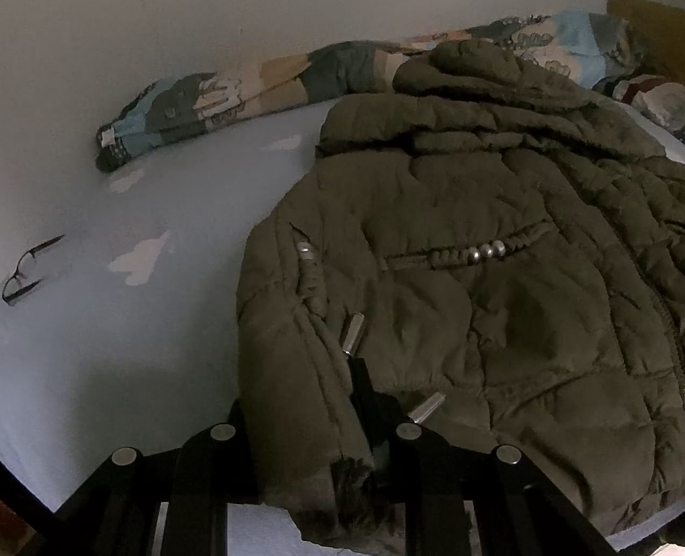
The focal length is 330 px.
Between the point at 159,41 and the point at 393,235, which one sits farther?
the point at 159,41

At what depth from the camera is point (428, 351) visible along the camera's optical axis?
0.145 m

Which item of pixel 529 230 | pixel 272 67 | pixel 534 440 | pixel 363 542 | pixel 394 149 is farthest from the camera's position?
pixel 272 67

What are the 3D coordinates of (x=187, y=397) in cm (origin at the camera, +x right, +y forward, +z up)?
(-10.2, 19.2, -8.0)

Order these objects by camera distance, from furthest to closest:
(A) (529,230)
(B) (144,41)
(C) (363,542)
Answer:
(B) (144,41)
(A) (529,230)
(C) (363,542)

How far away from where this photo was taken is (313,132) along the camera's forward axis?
0.545m

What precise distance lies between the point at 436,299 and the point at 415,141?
210 mm

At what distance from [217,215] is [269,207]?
0.226 feet

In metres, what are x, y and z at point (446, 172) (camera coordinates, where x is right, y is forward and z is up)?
(0.089, 0.260, 0.089)

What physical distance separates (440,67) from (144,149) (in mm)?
769

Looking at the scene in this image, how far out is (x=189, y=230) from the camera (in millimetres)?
360

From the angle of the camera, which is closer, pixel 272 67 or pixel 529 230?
pixel 529 230

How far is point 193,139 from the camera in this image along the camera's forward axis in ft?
2.398

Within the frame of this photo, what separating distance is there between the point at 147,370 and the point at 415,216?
22.4 cm

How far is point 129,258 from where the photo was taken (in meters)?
0.342

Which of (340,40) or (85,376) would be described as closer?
(85,376)

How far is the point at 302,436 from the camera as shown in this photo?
8.2 cm

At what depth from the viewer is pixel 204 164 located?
540 millimetres

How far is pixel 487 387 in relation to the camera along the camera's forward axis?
0.433 ft

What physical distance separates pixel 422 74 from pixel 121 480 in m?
0.482

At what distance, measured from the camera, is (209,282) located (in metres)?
0.278

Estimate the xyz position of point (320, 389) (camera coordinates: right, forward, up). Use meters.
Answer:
(-0.006, 0.096, -0.034)

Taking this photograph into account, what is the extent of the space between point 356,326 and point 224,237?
0.763ft
